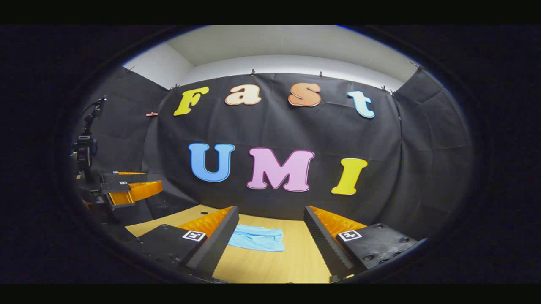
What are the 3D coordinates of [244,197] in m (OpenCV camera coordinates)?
(-0.173, 0.259, 0.793)

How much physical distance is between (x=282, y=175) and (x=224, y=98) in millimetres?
682

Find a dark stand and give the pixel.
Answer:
(86, 145)

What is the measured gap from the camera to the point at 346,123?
0.64m

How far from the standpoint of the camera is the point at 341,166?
2.252ft

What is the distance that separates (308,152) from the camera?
27.44 inches

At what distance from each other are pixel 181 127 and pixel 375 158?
4.512ft

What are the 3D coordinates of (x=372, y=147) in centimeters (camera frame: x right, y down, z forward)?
(67.2, -11.3, 62.8)

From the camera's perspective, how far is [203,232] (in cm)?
7.6

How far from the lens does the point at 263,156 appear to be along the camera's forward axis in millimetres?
730

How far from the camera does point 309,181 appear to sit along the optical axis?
726 millimetres

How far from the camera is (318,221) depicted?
0.10 meters

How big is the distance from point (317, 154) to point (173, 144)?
0.96 metres

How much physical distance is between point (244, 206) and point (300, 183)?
41.1cm

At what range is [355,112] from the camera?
0.62m
